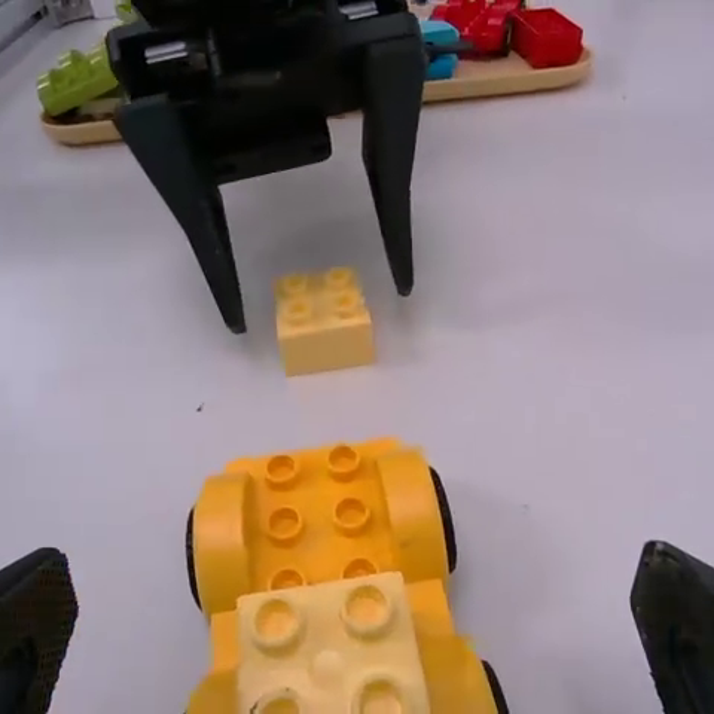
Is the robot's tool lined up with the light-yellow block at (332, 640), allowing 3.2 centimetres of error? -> Yes.
